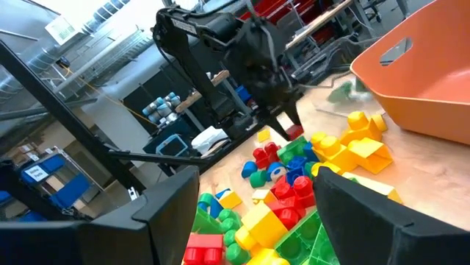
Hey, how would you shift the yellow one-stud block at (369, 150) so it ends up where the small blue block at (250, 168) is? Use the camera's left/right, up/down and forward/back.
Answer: Left 5.8 in, down 2.3 in and forward 8.9 in.
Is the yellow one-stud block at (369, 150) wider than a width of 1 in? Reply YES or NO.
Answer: YES.
